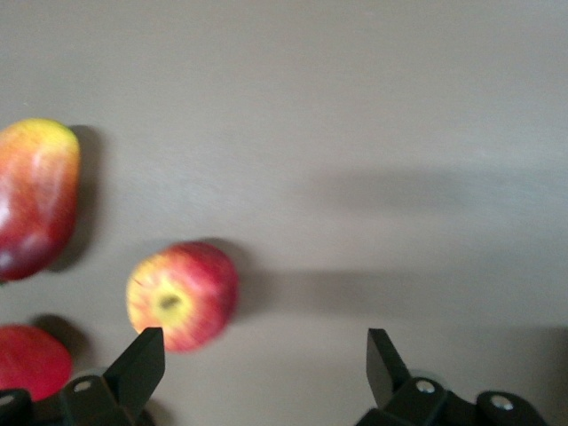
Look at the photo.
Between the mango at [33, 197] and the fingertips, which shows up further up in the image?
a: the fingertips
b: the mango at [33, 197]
b
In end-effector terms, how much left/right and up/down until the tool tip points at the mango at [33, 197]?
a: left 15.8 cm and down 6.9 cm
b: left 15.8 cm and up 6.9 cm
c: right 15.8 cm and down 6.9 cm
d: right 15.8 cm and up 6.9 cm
b
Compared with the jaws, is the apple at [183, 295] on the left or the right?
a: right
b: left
b
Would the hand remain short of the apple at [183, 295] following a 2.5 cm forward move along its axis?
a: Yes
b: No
a
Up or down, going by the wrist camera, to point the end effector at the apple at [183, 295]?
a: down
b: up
b
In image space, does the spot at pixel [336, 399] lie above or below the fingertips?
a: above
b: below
b
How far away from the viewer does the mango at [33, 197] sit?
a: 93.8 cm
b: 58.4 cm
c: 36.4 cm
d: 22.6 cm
d
